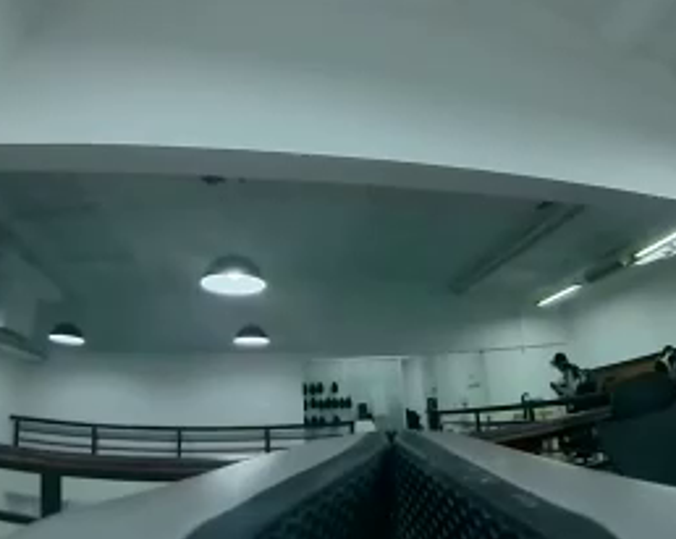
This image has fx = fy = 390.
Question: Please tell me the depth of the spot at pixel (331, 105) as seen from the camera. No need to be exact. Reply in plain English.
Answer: Looking through the camera, the spot at pixel (331, 105) is about 1.82 metres away.

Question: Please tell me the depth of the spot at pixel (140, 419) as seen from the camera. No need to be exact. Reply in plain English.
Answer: Looking through the camera, the spot at pixel (140, 419) is about 5.60 metres away.

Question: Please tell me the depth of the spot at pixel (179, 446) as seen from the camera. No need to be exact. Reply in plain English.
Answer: Looking through the camera, the spot at pixel (179, 446) is about 5.57 metres away.

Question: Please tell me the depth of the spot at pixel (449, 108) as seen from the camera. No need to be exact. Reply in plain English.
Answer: Looking through the camera, the spot at pixel (449, 108) is about 1.94 metres away.

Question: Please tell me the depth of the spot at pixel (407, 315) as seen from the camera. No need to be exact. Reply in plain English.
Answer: Looking through the camera, the spot at pixel (407, 315) is about 6.59 metres away.

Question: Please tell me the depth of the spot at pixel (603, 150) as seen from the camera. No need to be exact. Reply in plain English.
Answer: Looking through the camera, the spot at pixel (603, 150) is about 2.06 metres away.

